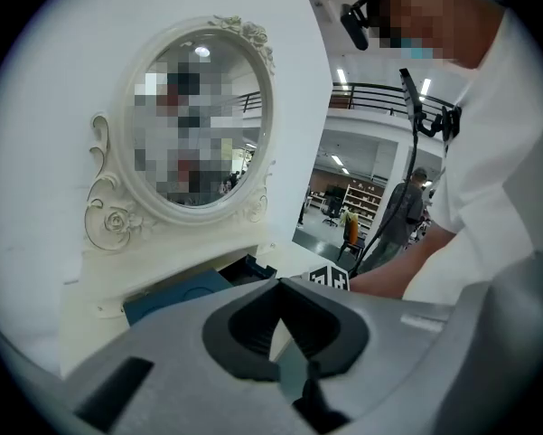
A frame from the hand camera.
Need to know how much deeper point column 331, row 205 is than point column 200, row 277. 422.7 cm
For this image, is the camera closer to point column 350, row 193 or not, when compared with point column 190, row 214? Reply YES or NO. NO
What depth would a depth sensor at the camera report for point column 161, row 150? 28.2 cm
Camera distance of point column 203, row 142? 37.6 cm
